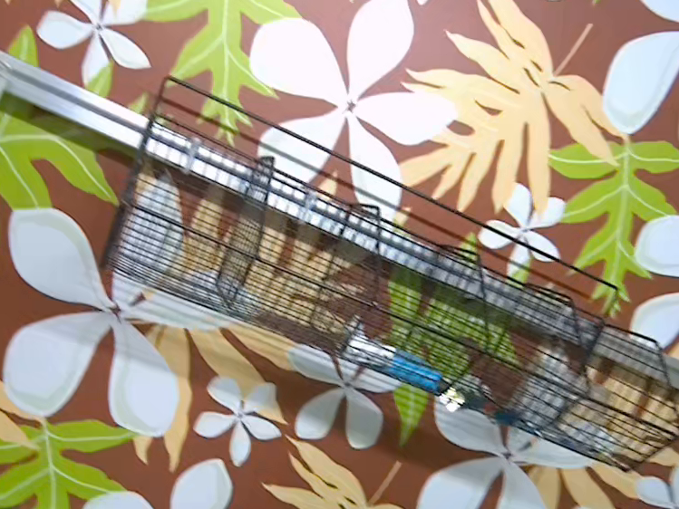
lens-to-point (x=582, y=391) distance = 29.0 inches
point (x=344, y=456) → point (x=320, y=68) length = 16.0 inches
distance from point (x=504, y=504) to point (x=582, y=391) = 6.8 inches
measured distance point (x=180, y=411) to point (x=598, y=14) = 24.0 inches
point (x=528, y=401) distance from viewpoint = 28.6 inches
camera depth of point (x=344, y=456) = 28.1 inches
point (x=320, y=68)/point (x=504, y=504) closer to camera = Point (x=320, y=68)
